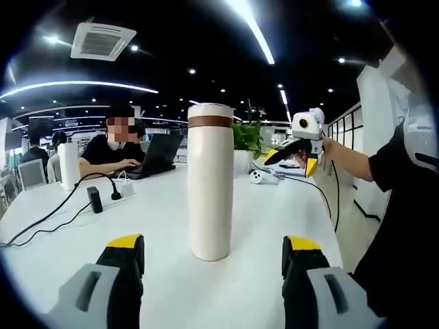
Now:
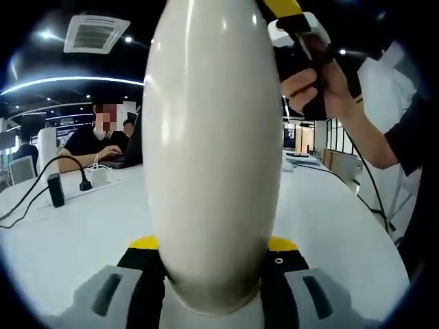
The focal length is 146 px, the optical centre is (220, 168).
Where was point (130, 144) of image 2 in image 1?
[145, 159]
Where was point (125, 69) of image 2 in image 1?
[130, 75]
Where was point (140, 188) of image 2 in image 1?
[162, 198]
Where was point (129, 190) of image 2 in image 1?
[154, 200]
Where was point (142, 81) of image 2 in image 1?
[147, 87]
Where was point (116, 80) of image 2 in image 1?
[122, 86]
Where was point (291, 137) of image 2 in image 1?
hidden
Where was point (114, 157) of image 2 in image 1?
[130, 169]
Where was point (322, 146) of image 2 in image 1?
hidden
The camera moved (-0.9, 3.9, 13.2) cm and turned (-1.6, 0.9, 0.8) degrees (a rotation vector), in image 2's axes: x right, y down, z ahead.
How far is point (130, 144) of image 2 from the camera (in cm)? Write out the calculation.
Match in image 1: (145, 159)
Lens distortion: too large to triangulate
Estimated depth ≈ 49.3 cm
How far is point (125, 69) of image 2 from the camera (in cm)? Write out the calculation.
Match in image 1: (130, 75)
Lens distortion: too large to triangulate
Estimated depth ≈ 227.5 cm
